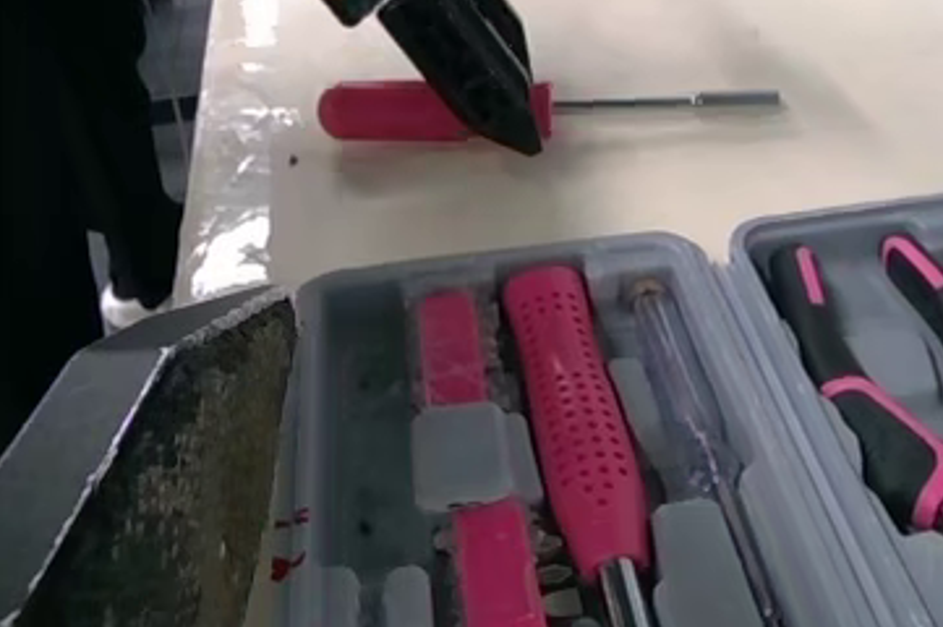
Q1. Which is closer to where the photo was taken from, the pink handle near (594, 484) or the screwdriver near (356, 111)? Tell me briefly.
A1. The pink handle is closest.

Q2. Estimate, in the real 3D scene, the distance from the pink handle near (594, 484) to the screwdriver near (356, 111). (in inches) Round it. Tell me briefly.
A2. It's about 8 inches.

Q3. Could you tell me whether the pink handle near (594, 484) would fit into a gap 0.4 inches wide? True or false?
A3. false

